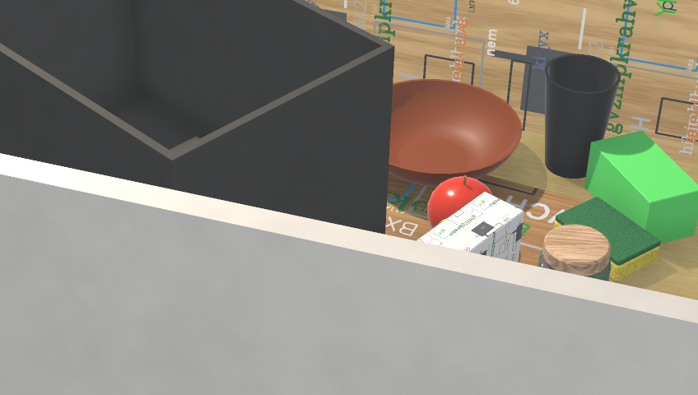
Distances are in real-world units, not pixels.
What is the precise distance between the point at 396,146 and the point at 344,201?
0.717 feet

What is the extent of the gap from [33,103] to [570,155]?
1.825ft

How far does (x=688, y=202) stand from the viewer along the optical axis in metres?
1.456

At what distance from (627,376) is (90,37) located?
0.884 meters

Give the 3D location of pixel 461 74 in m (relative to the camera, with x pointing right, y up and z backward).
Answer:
(0.151, 0.166, -2.012)

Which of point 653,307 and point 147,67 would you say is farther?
point 147,67

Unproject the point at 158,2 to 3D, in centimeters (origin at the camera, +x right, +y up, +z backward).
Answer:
(-19.9, 20.4, -156.3)

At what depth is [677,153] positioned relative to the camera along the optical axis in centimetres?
198.0

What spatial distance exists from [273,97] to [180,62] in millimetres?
145

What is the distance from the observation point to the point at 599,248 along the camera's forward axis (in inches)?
48.93

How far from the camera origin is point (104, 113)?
1.239 metres

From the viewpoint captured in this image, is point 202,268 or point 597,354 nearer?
point 597,354

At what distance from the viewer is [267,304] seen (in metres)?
0.913

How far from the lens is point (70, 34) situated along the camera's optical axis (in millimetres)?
1557

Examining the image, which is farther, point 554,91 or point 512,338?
point 554,91

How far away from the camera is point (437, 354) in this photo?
89.3cm

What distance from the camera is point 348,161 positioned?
1.365m
